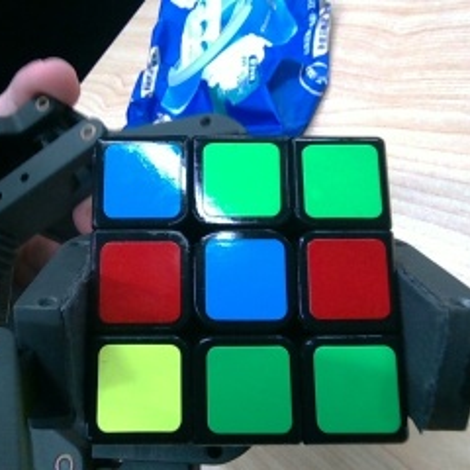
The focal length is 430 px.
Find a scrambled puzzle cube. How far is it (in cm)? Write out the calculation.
Location: (245, 326)
Edge pixels: (245, 138), (245, 443)
Span in the image = 443 - 138 = 305 px
Actual span ≈ 5.8 cm
Depth = focal length * actual span / span in the image = 430 * 5.8 / 305 = 8.2 cm
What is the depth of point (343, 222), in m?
0.083
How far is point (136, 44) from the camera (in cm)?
43.3
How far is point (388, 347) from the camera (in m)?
0.078
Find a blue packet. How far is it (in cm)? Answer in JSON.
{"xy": [239, 51], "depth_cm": 25.6}
